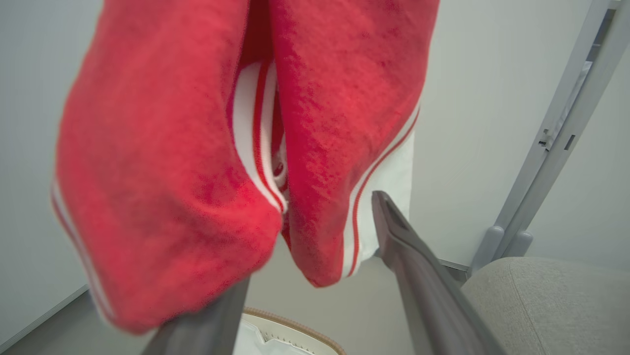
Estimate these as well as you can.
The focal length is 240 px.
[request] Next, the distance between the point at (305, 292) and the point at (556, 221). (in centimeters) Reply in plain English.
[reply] Going straight from the point at (305, 292) to the point at (556, 221) covers 69.4 centimeters.
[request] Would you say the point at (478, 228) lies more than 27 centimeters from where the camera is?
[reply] Yes.
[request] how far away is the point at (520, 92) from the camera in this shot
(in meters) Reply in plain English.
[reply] The camera is separated from the point at (520, 92) by 0.507 meters.
